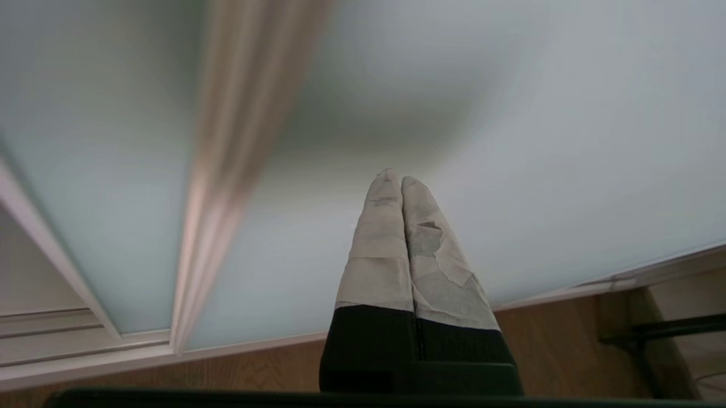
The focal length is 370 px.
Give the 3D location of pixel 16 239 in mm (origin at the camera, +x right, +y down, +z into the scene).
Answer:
(-609, 60, 629)

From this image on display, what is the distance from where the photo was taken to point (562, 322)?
1379mm

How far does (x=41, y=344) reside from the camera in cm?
59.6

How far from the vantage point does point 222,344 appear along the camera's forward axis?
730 mm

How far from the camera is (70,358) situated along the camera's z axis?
60.3 centimetres

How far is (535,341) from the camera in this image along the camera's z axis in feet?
4.250

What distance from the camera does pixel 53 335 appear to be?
0.608m

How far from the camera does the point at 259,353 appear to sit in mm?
819

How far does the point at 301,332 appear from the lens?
2.620 ft

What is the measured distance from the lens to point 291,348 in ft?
2.820
